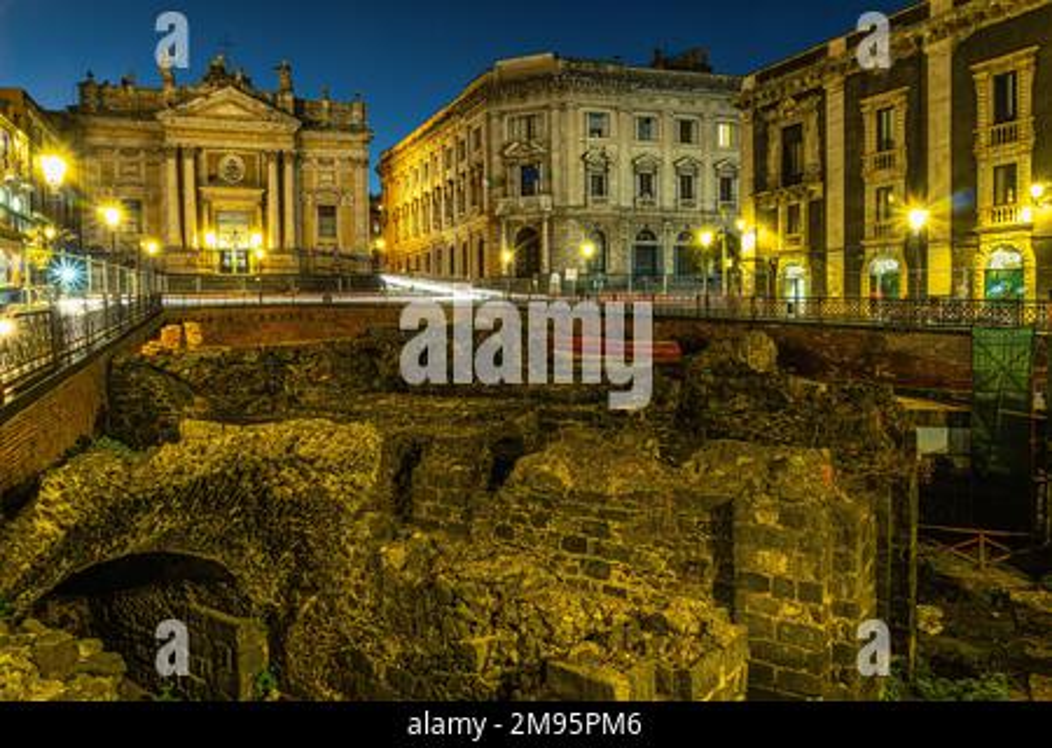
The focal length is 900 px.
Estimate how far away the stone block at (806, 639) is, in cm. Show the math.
Endpoints: (777, 632), (828, 640)
Physical size ≈ 39.4 cm
Size in pixels = √((828 - 777)² + (640 - 632)²) = 52 px
Depth = focal length · physical size / size in pixels = 900 · 39.4 / 52 = 681.9 cm
